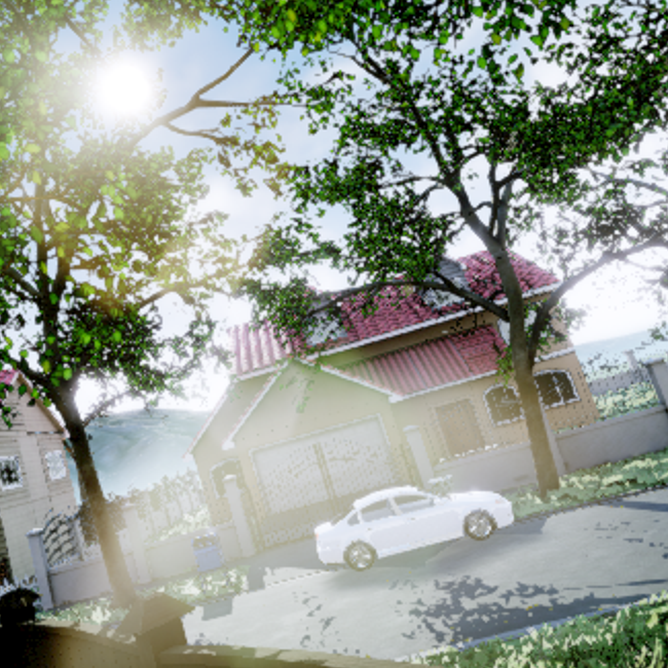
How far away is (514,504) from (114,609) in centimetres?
1106

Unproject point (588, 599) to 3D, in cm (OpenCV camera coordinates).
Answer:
(356, 383, 1036)

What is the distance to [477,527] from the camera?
1558 centimetres

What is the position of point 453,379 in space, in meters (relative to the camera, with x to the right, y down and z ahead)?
(4.77, 1.90, 29.20)

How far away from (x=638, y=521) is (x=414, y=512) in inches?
171

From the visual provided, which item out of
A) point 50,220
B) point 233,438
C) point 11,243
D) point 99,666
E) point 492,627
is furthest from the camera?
point 233,438

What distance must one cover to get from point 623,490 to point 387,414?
9505mm

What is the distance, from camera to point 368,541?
15.4 meters

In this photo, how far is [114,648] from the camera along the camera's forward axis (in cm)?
362

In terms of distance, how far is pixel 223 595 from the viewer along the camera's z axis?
16264 mm

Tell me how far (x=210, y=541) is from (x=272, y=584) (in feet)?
6.52

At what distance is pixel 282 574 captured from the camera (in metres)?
17.0

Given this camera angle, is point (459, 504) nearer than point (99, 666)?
No

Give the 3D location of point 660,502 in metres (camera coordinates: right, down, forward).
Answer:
(6.58, 3.49, 15.11)

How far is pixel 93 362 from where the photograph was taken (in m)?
14.4

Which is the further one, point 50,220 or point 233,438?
point 233,438

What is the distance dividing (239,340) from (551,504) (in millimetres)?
20812

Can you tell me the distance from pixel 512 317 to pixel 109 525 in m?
12.5

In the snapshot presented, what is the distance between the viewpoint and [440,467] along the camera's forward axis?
2099cm

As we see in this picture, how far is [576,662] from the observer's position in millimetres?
7849

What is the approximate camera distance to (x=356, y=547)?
15459 mm

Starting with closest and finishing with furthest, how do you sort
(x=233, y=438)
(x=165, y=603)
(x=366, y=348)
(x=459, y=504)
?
(x=165, y=603), (x=459, y=504), (x=233, y=438), (x=366, y=348)

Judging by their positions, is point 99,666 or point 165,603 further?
point 99,666
